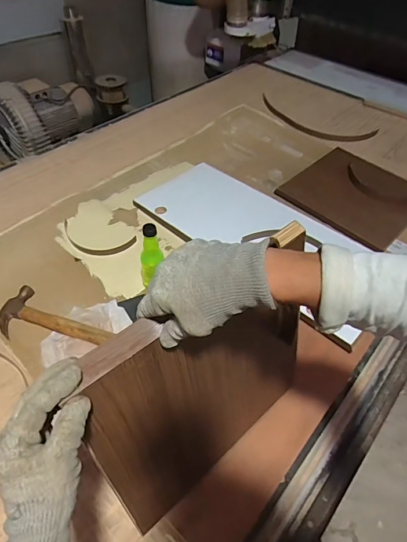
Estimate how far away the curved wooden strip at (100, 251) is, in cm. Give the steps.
Edges: (63, 225), (136, 241)
Real size ≈ 21.0 cm
Apparent size = √((136 − 63)² + (241 − 225)²) = 75 px
Focal length ≈ 370 px
Depth = focal length × real size ÷ apparent size = 370 × 21.0 ÷ 75 = 103.6 cm
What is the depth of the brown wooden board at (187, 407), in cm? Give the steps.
Edges: (296, 306), (112, 489)
Real size ≈ 37.8 cm
Apparent size = √((296 − 112)² + (489 − 306)²) = 260 px
Depth = focal length × real size ÷ apparent size = 370 × 37.8 ÷ 260 = 53.8 cm
